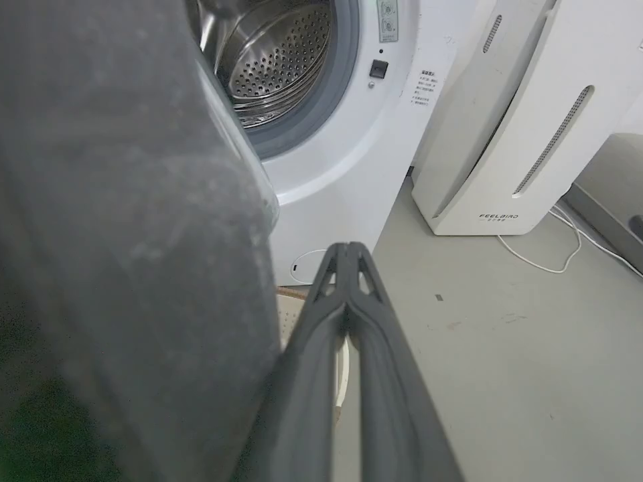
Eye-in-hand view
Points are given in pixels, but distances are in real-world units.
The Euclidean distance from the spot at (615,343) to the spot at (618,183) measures 25 in.
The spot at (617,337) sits 31 in from the camera.
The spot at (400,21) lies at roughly 15 in from the camera.
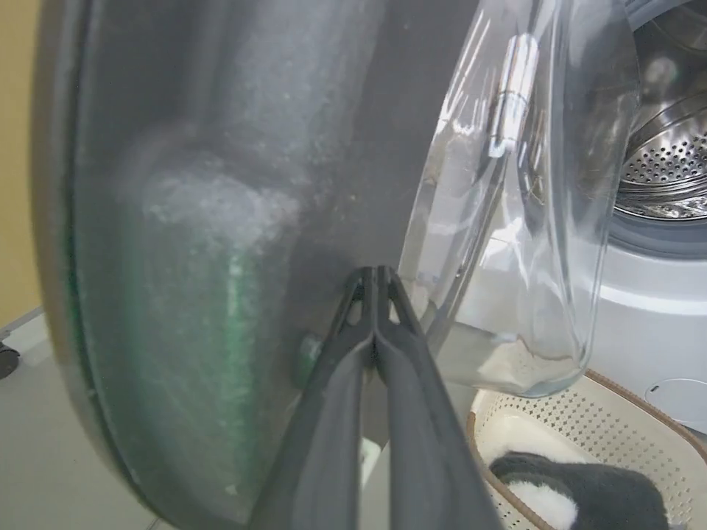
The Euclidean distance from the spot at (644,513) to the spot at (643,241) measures 13 in.
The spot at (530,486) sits 16 in from the camera.
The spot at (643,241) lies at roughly 18 in from the camera.
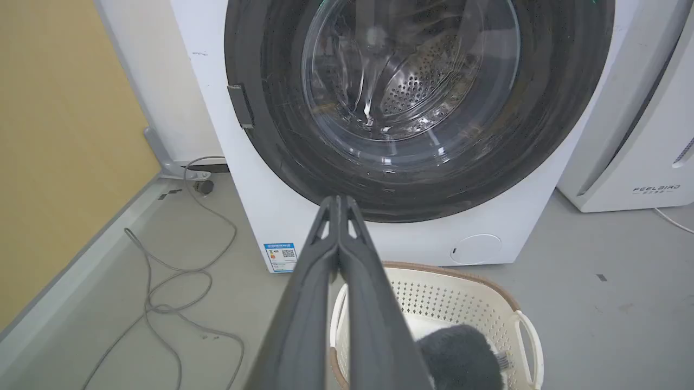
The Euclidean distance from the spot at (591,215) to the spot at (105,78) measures 61 in.
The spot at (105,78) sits 31 in from the camera.
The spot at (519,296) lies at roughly 24 in from the camera.
